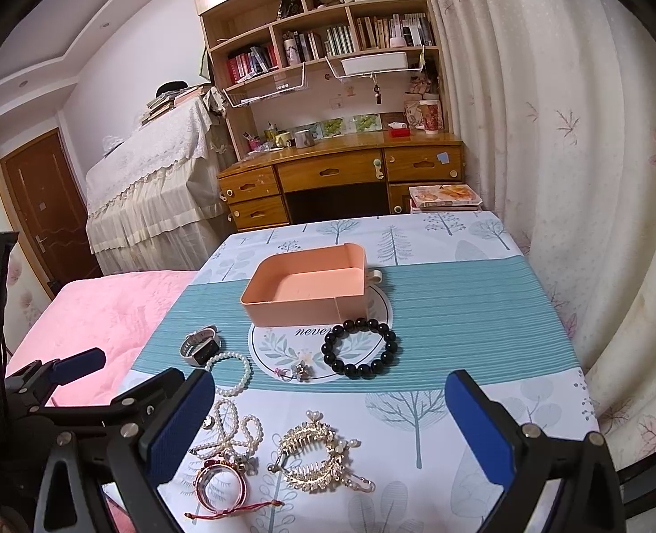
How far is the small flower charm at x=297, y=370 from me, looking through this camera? 11.9 in
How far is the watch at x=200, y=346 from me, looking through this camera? 13.7 in
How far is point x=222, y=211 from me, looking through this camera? 57.3 in
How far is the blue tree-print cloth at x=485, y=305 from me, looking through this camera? 12.9 in
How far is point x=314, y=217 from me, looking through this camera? 62.5 in
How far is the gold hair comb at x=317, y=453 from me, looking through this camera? 8.7 in
